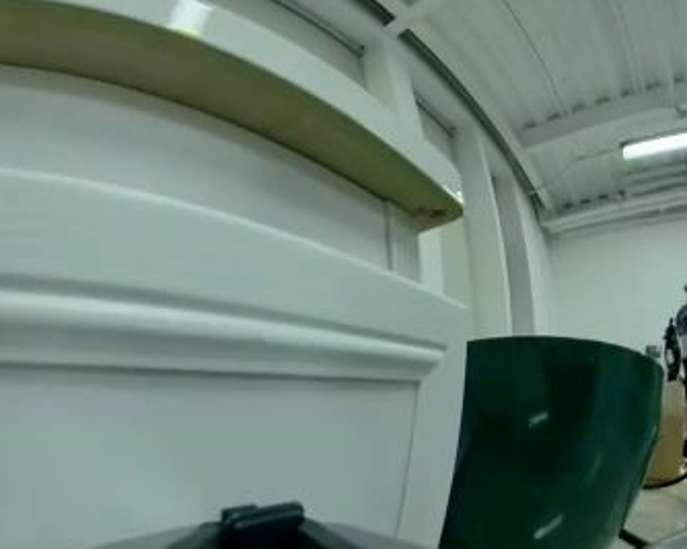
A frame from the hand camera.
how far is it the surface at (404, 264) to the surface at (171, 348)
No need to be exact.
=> 22 cm.
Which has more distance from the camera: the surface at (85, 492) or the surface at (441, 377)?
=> The surface at (441, 377).
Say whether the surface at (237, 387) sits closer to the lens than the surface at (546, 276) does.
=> Yes.
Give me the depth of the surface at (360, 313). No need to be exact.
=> 15 cm.
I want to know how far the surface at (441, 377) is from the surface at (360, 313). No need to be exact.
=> 8 cm.
